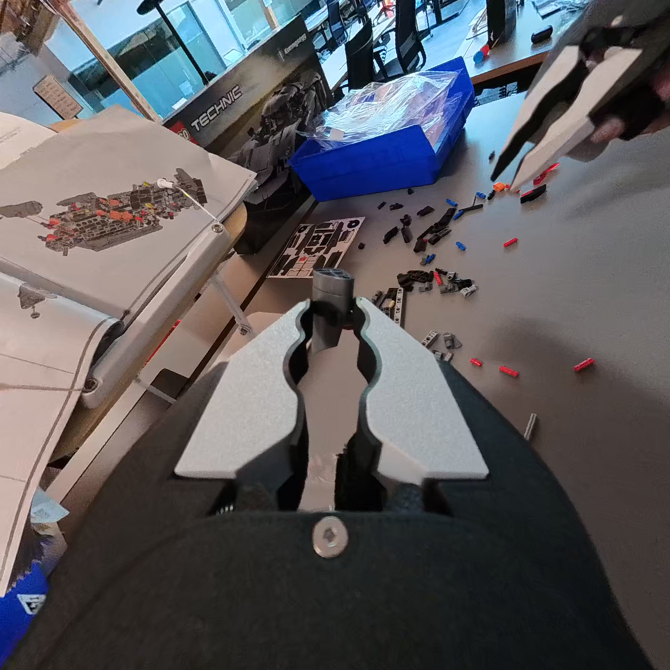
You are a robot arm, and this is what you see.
(1) How much distance separates the camera from the dark grey lego beam seen at column 330, row 292?
Solution: 134 mm
(2) In this picture, how far from the camera is the sticker sheet seen at column 316, row 248?
Solution: 548 mm
(3) Let me know the depth of the spot at pixel column 77, row 113.
Solution: 3141 mm
(4) i need the depth for the open instruction booklet seen at column 96, row 217
Solution: 291 mm
(5) How far from the camera would you say the blue bin seen at column 381, row 152 is?
Solution: 480 mm
(6) Would the spot at pixel column 292, row 29 be farther from the viewpoint than the grey table seen at column 590, row 285? Yes or no?
Solution: Yes
(7) Between the spot at pixel column 640, row 486 and the spot at pixel column 91, row 196, which is further from where the shot was taken?
Solution: The spot at pixel column 91, row 196
(8) For the log: distance between the open instruction booklet seen at column 96, row 217 and the grey table seen at column 590, row 285?
Solution: 488 mm
